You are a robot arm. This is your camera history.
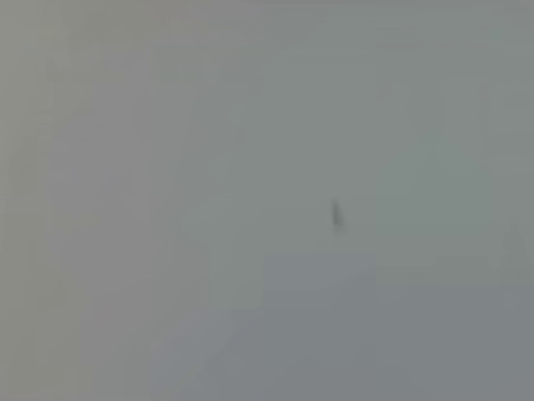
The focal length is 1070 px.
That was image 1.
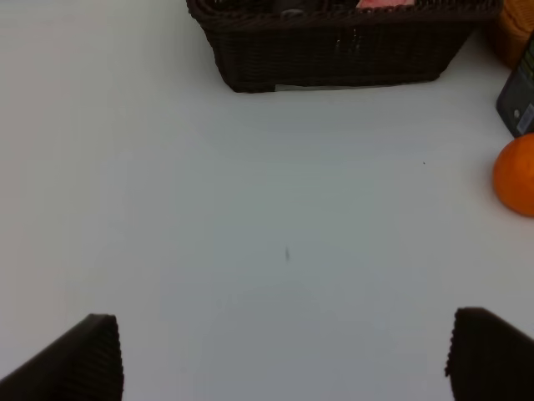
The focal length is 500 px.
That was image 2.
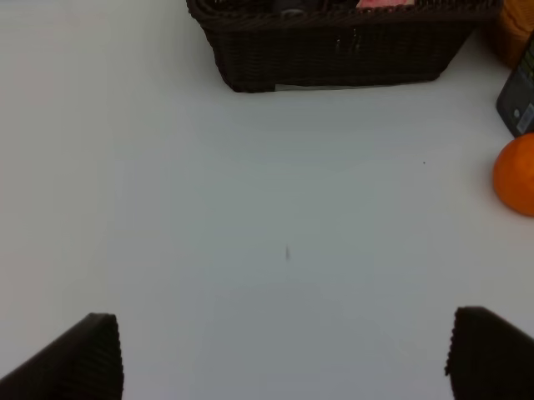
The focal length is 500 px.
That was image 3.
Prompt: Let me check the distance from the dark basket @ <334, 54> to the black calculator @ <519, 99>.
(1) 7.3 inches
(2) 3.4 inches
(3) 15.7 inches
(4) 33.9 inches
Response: (1) 7.3 inches

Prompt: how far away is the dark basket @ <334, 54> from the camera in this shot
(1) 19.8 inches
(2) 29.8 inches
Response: (1) 19.8 inches

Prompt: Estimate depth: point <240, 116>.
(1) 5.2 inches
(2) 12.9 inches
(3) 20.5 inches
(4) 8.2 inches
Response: (3) 20.5 inches

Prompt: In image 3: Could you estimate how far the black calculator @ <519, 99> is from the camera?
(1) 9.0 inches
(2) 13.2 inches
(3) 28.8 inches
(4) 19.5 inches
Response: (4) 19.5 inches

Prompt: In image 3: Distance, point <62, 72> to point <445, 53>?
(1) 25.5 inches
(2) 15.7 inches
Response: (2) 15.7 inches

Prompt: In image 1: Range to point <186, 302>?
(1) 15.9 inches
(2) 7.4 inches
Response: (1) 15.9 inches

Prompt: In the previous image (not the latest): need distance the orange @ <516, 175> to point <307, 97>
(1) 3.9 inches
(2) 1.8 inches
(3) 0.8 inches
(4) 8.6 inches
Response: (4) 8.6 inches

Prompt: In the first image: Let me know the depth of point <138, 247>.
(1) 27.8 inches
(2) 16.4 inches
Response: (2) 16.4 inches

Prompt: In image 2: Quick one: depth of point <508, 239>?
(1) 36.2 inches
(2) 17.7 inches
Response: (2) 17.7 inches

